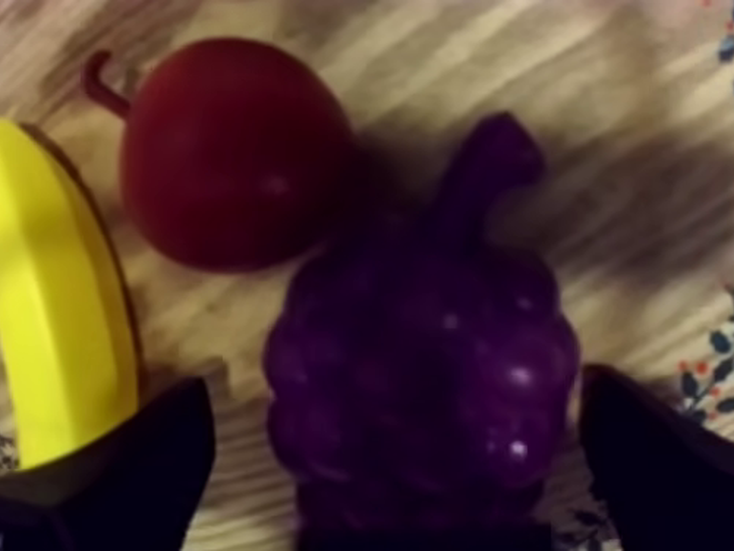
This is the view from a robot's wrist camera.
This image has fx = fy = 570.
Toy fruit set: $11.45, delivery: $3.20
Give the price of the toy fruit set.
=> The toy fruit set costs $11.45.
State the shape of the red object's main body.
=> Its main body is round, like a ball.
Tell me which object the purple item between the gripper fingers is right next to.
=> The purple bunch of grapes is right next to the red fruit.
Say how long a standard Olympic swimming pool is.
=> A standard Olympic swimming pool is 50 metres long.
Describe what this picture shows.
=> A dark gripper is around a purple toy bunch of grapes, with a red toy fruit and a yellow banana-like toy nearby on a wood-patterned surface.
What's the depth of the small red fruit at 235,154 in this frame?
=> ~98 millimeters
